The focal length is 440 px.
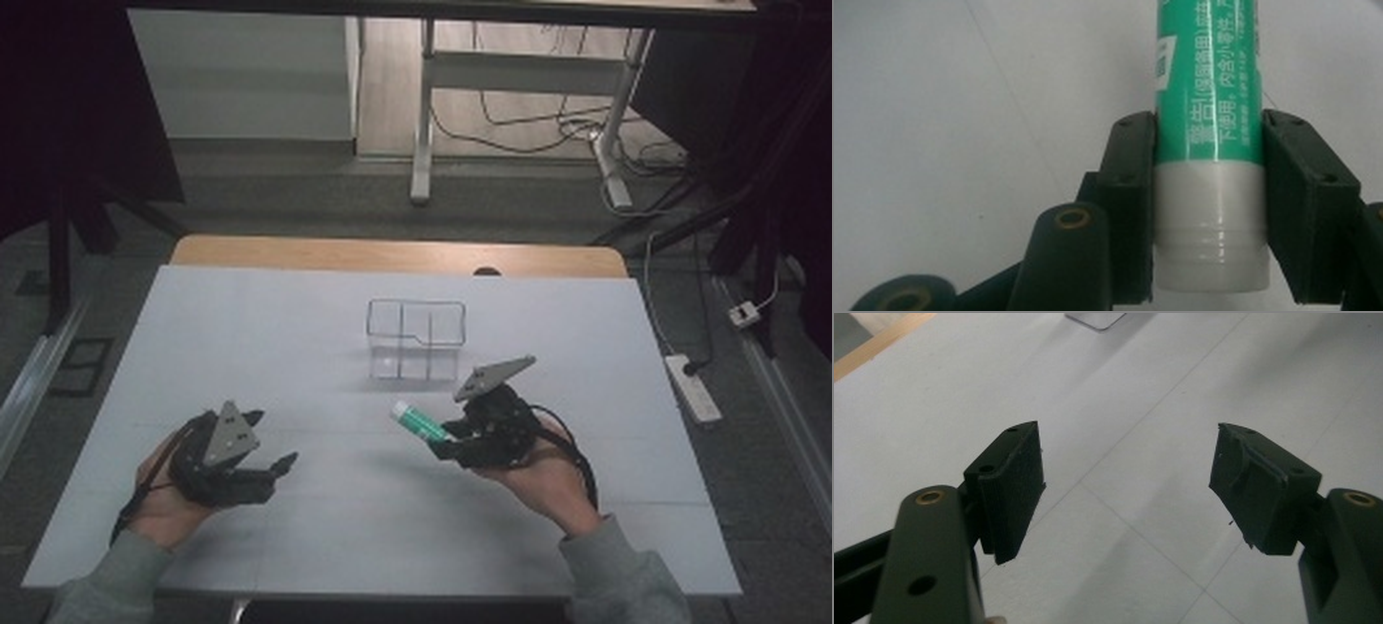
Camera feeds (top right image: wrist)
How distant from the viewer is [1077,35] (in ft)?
0.669

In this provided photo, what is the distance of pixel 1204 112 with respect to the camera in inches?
3.04

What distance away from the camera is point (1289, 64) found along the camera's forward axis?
172 mm

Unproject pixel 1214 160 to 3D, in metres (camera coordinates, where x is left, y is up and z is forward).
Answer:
(-0.019, -0.001, 0.076)

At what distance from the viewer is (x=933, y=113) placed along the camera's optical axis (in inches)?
8.22

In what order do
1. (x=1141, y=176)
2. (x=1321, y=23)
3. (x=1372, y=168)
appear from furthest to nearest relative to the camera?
(x=1321, y=23)
(x=1372, y=168)
(x=1141, y=176)

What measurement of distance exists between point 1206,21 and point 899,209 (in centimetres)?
16.4

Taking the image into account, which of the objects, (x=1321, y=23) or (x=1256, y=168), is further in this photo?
(x=1321, y=23)

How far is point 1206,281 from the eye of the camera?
77mm

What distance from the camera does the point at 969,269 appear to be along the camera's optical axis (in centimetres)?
18.0

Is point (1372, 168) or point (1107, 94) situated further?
point (1107, 94)

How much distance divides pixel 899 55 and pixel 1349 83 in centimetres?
20.8

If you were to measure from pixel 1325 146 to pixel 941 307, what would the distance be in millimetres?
65

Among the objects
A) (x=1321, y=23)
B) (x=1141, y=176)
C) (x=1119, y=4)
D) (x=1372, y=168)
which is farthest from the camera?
(x=1119, y=4)

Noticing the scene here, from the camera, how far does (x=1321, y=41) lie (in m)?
0.172

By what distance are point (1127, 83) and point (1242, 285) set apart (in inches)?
4.97

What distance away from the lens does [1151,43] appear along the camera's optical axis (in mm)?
194

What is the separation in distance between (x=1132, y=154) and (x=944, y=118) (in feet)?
0.495

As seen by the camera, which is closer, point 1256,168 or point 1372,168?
point 1256,168

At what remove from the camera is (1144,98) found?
0.186 meters

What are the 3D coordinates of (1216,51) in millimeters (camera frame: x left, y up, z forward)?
(-20, 19, 78)

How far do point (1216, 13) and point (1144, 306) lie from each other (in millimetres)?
112

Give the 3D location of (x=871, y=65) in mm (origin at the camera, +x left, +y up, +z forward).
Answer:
(114, 44, 227)
